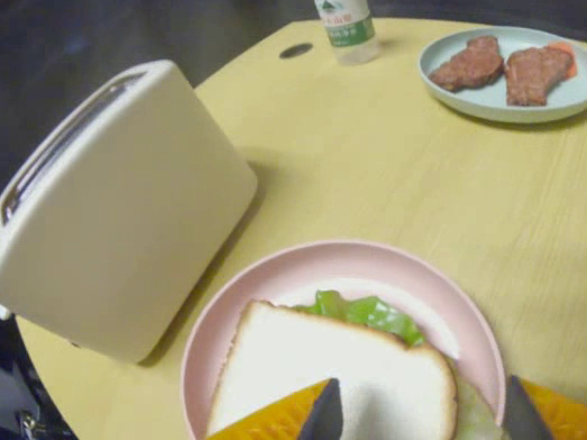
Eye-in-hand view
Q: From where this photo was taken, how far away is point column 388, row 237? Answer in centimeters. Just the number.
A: 26.6
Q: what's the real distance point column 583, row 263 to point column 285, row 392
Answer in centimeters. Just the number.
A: 21.8
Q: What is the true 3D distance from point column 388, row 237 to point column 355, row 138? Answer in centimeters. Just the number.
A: 14.0
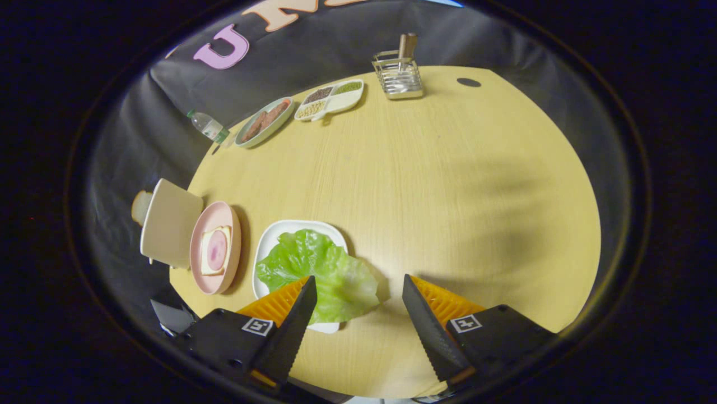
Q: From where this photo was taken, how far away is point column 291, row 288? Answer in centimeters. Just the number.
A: 11.6
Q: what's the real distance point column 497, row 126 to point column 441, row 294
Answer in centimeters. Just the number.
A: 27.9
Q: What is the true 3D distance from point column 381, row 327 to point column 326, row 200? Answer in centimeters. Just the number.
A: 18.1
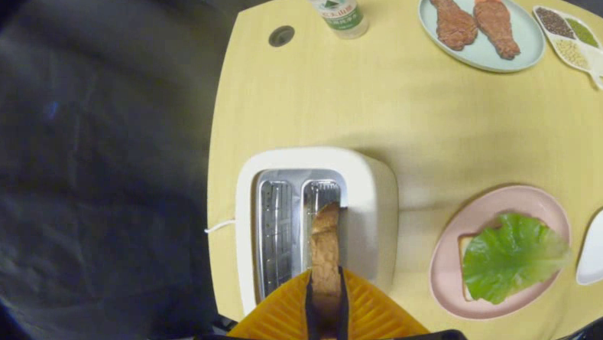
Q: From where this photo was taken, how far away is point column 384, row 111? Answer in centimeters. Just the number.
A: 32.9
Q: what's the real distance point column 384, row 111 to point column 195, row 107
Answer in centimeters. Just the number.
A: 51.0
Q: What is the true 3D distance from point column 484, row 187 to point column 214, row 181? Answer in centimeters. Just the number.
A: 45.3
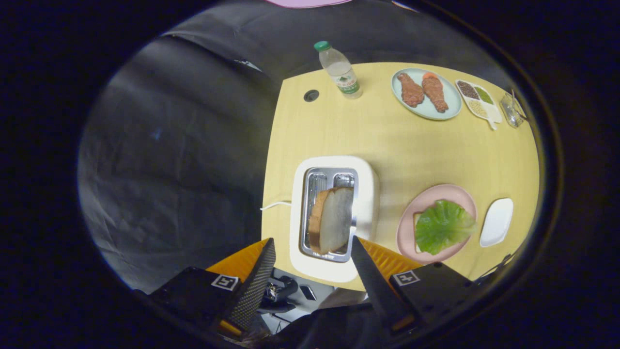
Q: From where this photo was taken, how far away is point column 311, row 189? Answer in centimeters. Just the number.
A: 24.2
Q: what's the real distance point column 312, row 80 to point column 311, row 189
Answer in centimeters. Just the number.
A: 49.1
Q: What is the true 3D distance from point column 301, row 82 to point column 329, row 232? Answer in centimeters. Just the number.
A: 59.9
